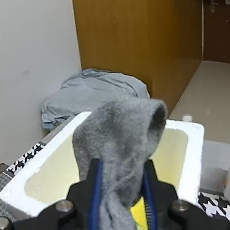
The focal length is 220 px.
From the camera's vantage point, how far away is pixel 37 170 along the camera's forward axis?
0.211m

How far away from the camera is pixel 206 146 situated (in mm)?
450

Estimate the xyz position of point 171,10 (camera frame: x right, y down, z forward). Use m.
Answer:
(0.475, -0.891, 1.622)

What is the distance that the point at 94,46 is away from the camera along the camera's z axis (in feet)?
5.038

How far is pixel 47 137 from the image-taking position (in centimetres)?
56.3

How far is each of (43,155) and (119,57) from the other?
1.332 meters

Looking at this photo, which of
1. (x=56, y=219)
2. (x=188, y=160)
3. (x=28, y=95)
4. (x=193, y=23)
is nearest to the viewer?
(x=56, y=219)

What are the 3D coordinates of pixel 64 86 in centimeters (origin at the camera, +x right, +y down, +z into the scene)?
(-37.3, -21.0, 152.6)

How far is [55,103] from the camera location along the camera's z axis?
1.321 meters

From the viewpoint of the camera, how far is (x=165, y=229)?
0.211 feet

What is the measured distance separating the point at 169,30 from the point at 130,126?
1738 mm

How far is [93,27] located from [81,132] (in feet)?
4.861

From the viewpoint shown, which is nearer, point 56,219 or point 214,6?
point 56,219

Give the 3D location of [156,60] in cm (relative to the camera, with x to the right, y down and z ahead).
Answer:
(29.4, -39.2, 147.8)

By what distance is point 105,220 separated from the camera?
3.56 inches

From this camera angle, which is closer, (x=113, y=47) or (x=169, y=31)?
(x=113, y=47)

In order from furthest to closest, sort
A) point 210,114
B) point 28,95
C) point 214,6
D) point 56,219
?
1. point 214,6
2. point 210,114
3. point 28,95
4. point 56,219

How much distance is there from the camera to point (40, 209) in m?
0.162

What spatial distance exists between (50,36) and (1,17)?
40.7cm

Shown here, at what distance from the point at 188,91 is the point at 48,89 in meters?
1.743

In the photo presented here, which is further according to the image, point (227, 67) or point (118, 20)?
point (227, 67)

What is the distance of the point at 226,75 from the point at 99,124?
3300mm

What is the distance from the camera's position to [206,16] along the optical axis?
10.329 ft
